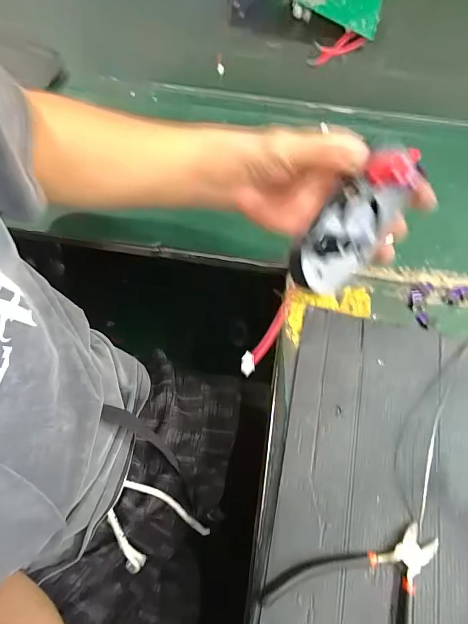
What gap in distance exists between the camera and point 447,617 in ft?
0.89

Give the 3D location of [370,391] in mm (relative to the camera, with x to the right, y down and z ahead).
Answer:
(139, 89, 373)

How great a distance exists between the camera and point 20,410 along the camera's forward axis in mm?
287

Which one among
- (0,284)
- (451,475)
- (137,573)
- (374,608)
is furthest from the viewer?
(137,573)

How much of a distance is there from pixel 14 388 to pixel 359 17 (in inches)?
28.76

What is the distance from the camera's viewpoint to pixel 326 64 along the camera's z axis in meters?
0.67

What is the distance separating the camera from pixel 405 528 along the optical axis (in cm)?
30.2

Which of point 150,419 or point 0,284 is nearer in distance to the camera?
point 0,284

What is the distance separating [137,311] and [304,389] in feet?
1.83

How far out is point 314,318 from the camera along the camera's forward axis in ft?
1.34

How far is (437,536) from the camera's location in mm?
303

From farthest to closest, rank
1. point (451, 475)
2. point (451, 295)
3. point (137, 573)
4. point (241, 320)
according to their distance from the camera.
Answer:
point (241, 320) → point (451, 295) → point (137, 573) → point (451, 475)

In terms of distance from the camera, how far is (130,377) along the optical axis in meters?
0.46

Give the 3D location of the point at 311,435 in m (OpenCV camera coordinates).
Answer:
(0.076, 0.128, 0.349)

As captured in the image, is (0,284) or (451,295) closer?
(0,284)

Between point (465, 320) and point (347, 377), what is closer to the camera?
point (347, 377)

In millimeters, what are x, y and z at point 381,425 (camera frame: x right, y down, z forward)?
(147, 120, 356)

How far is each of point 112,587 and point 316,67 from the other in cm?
79.5

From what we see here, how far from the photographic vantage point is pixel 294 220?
0.35 meters

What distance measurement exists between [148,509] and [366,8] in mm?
793

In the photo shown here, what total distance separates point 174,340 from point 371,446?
1.934ft

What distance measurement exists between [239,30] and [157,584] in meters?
0.84

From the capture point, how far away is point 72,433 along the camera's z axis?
0.33 m
